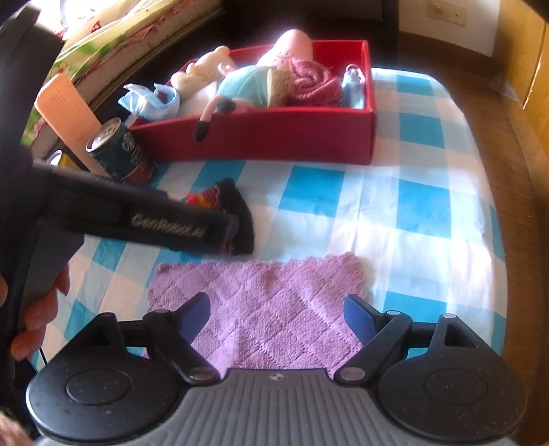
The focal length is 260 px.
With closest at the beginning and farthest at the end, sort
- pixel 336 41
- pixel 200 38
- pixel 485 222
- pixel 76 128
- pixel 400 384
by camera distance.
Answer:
pixel 400 384 < pixel 485 222 < pixel 76 128 < pixel 336 41 < pixel 200 38

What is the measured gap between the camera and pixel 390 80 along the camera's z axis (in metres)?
0.302

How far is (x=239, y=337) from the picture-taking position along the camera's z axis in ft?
0.618

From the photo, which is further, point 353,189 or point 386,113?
point 386,113

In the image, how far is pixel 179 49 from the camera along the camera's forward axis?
1.694 ft

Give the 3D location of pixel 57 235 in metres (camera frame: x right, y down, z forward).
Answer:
(-0.100, -0.001, 0.084)

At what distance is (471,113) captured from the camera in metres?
0.587

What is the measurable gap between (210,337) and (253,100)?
0.699 ft

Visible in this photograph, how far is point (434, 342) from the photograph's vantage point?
0.065m

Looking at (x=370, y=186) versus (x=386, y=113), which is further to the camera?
(x=386, y=113)

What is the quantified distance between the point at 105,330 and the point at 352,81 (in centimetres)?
27.9

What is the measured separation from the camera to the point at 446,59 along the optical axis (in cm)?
71.4

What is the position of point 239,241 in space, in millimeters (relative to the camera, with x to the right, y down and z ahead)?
(-32, 3, 219)

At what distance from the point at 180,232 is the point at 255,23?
88.0 centimetres

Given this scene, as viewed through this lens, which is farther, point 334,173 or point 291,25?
point 291,25

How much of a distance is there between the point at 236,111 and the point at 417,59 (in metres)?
1.043

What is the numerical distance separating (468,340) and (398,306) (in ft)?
0.390

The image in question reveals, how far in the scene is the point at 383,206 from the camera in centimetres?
21.7

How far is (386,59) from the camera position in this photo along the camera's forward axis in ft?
1.946

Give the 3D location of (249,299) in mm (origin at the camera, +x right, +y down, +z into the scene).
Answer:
(-22, 49, 202)

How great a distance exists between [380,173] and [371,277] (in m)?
0.106

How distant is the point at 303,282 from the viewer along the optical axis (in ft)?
0.648

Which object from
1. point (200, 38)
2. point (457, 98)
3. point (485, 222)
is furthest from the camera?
point (457, 98)
